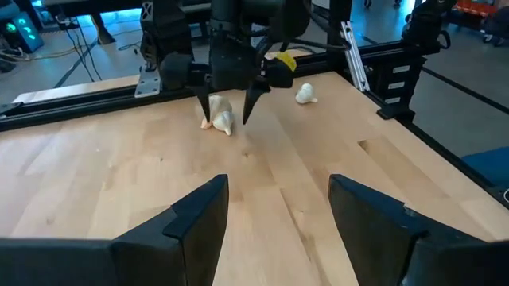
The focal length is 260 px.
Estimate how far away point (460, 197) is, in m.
0.30
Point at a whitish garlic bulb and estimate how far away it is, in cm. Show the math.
Pixel: (223, 120)
Endpoints: (221, 130), (224, 111)
Apparent size = √((224 - 221)² + (130 - 111)²) = 19 px
True size ≈ 3.3 cm
Depth = focal length · true size / apparent size = 260 · 3.3 / 19 = 45.2 cm
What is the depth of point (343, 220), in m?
0.09
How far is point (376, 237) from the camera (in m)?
0.07
